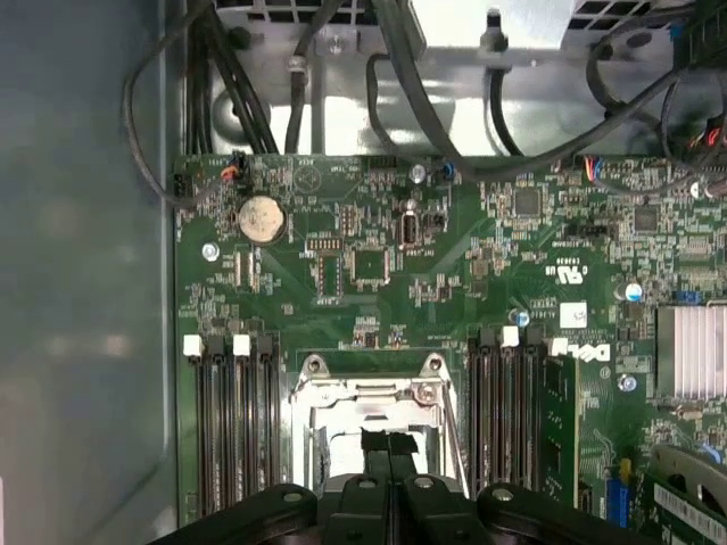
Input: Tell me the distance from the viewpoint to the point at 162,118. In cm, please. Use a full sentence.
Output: In camera coordinates, the point at 162,118 has a depth of 19.8 cm.
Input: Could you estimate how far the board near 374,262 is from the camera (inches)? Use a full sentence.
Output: The distance from the camera to the board near 374,262 is 8.3 in.
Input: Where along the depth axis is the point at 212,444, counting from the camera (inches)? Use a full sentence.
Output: From the viewpoint of this photo, the point at 212,444 is 8.0 in away.
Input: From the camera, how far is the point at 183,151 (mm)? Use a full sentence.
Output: Relative to the camera, the point at 183,151 sits at a depth of 218 mm.
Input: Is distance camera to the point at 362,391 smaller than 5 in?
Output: No.
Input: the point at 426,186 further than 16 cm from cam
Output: Yes.
